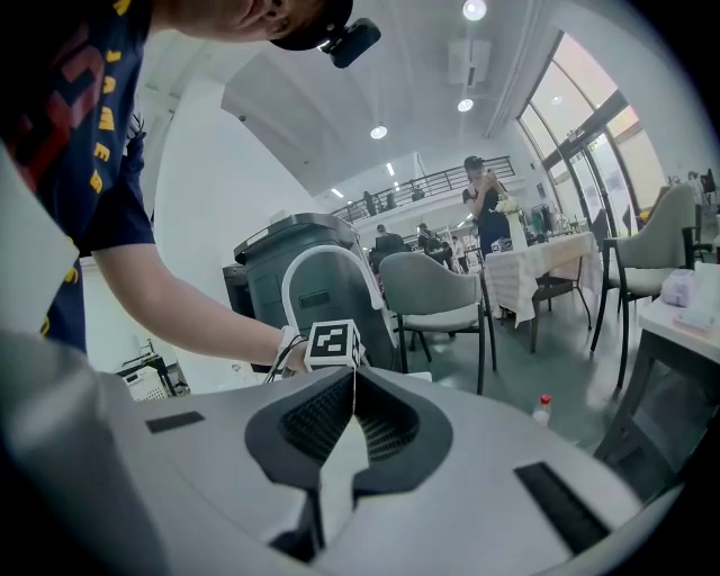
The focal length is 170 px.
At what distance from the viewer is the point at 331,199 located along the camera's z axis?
5.338m

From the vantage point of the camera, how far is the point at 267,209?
2057 mm

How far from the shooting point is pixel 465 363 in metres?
0.994

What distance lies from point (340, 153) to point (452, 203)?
12.537 feet

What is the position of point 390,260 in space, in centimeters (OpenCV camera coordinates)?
(13.1, -10.1, 68.2)

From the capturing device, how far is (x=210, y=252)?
1.909 ft

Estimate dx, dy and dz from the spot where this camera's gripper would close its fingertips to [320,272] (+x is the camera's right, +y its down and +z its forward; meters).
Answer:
(-0.136, -0.098, 0.513)

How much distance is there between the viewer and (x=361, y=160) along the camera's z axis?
4.711 m

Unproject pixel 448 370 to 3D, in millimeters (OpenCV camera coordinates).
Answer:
(601, 575, 997)

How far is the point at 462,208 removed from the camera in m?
4.733

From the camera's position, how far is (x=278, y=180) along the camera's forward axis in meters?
2.389

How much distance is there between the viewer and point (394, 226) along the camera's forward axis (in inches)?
205.52

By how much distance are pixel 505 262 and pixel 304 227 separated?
125.0cm

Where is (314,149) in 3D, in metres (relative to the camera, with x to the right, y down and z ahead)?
(-1.299, -4.001, 4.146)

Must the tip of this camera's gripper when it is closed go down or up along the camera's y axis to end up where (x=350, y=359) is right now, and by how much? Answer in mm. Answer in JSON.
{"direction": "down", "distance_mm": 41}

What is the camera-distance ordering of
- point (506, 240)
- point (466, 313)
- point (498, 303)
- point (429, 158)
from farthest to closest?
point (429, 158)
point (498, 303)
point (506, 240)
point (466, 313)

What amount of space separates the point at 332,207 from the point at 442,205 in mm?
3614

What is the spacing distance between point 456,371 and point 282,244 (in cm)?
123.0

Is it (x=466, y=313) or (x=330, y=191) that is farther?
(x=330, y=191)

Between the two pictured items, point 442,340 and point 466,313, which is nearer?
point 466,313

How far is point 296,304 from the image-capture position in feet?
2.108

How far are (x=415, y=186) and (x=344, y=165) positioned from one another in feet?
7.839

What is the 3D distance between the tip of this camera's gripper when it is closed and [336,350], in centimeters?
11.8

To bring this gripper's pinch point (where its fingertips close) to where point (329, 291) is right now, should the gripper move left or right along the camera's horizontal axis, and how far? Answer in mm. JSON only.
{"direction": "left", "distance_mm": 102}

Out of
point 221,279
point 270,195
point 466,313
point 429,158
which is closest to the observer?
point 221,279

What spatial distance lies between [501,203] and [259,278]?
1423mm

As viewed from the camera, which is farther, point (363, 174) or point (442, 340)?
point (363, 174)
